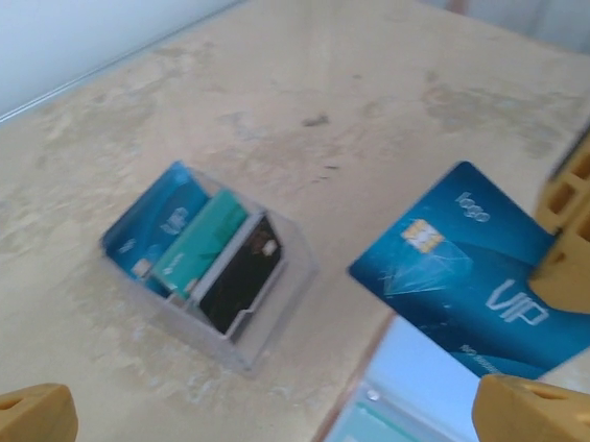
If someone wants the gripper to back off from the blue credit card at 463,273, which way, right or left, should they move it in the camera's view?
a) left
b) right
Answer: a)
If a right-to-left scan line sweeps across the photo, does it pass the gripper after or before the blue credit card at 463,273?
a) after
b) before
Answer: a)
